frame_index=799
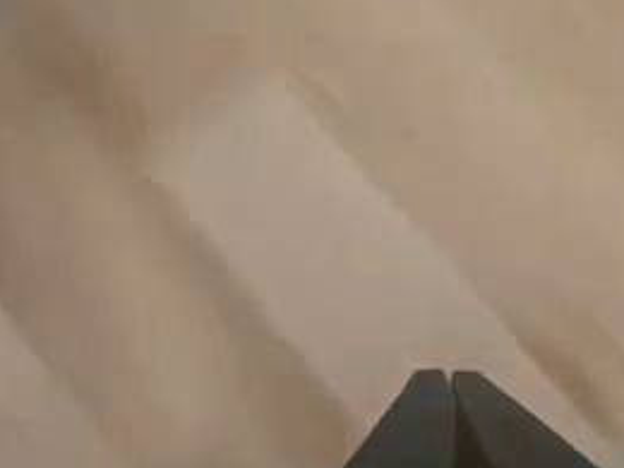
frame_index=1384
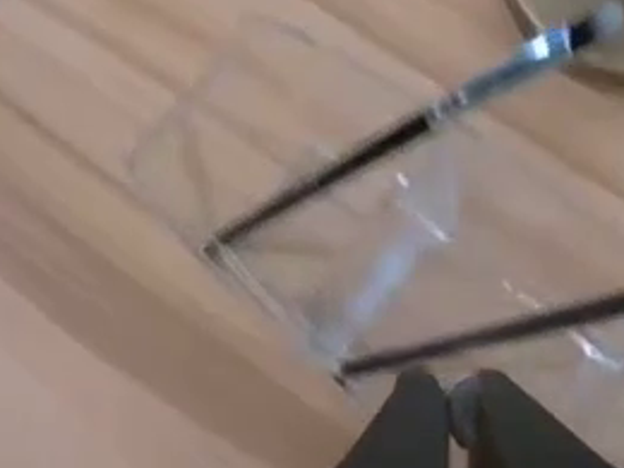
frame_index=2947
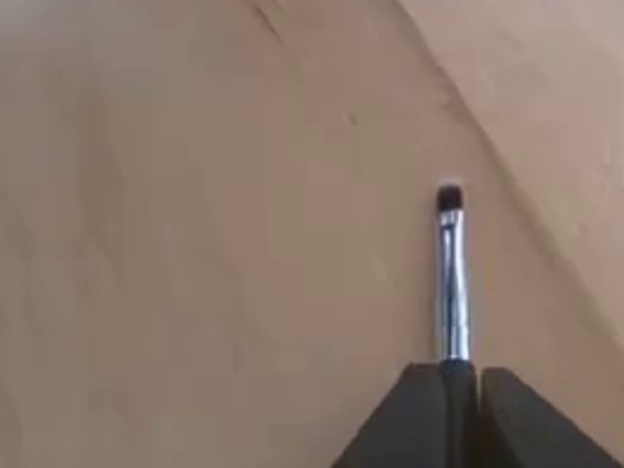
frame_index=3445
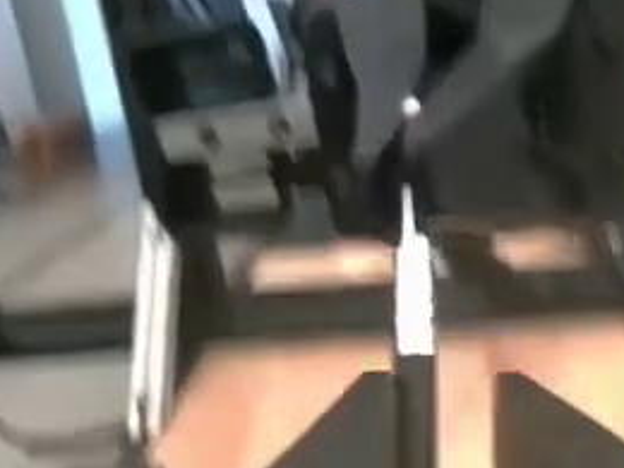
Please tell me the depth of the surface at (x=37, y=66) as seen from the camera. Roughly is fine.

457 cm

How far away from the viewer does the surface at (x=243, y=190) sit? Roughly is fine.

23 cm

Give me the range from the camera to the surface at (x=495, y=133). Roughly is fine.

14 cm

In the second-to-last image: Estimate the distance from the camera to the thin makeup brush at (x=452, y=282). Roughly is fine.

13 cm

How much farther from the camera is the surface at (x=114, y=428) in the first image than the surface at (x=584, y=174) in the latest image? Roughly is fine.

3 cm

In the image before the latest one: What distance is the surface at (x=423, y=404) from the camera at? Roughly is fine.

9 cm

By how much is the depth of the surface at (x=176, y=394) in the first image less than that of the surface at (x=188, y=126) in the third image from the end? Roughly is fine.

9 cm

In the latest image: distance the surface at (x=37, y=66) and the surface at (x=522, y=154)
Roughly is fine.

478 cm

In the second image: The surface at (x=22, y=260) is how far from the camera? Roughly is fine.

28 cm

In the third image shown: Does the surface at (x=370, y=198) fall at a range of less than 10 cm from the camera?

No

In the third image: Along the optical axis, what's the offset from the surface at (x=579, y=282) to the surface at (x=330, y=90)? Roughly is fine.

2 cm

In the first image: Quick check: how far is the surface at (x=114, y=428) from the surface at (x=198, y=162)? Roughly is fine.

7 cm

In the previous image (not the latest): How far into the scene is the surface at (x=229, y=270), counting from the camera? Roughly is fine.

13 cm

